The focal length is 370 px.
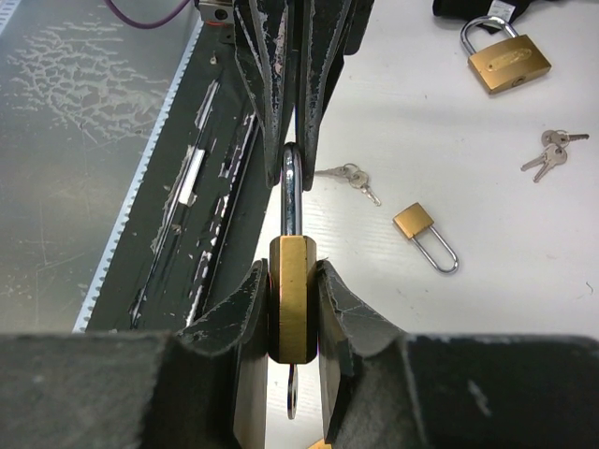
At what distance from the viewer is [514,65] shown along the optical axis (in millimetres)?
382

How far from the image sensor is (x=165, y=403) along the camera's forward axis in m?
0.03

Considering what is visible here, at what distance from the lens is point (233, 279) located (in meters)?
0.38

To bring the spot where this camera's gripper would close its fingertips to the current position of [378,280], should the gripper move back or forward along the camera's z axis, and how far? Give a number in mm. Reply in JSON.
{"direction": "forward", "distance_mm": 197}

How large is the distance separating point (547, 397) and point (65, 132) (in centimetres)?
56.9

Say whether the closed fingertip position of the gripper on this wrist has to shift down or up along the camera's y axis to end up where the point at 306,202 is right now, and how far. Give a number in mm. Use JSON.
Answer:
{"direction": "up", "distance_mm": 41}

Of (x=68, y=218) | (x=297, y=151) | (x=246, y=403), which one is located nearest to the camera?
(x=246, y=403)

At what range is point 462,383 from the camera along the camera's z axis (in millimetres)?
32

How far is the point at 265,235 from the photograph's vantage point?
0.38 meters

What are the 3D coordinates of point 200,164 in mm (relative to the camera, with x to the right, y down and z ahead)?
(-114, -71, 424)

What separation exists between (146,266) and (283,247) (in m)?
0.32

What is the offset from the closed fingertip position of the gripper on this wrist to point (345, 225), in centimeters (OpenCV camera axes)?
(4.9, -1.7, 22.1)

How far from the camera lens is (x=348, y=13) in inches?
5.16

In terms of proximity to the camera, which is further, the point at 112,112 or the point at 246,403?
the point at 112,112

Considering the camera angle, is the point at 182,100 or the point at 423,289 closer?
the point at 423,289

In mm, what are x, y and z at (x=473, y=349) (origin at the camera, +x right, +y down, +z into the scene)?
(16, 12, 34)

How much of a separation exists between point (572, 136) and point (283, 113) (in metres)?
0.36

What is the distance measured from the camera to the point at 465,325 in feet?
1.05

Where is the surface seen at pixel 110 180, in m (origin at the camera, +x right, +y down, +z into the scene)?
(-0.226, -0.055, 0.436)

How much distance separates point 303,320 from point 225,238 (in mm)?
297

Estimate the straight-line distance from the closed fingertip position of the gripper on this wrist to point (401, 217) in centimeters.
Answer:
22.6

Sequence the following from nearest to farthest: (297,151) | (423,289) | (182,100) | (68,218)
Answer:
(297,151) → (423,289) → (68,218) → (182,100)

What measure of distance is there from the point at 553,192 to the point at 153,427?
0.41 m

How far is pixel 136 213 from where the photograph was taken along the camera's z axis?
41.4 cm

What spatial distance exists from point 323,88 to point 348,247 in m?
0.25

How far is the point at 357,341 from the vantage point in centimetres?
7.1
